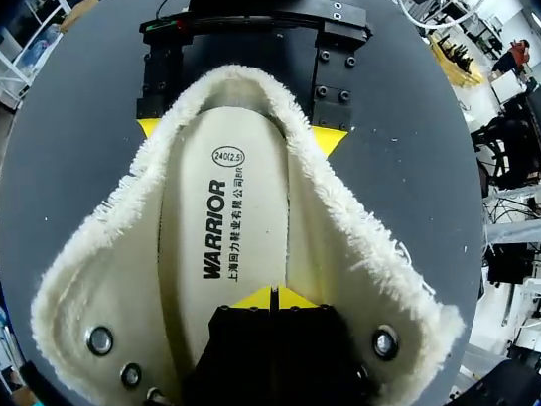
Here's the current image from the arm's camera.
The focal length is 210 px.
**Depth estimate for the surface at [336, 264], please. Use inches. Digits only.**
3.0

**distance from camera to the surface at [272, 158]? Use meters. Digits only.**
0.108

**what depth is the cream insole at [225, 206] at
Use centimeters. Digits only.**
10.4

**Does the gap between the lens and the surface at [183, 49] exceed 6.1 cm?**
Yep

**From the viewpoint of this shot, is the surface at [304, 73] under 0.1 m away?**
Nope

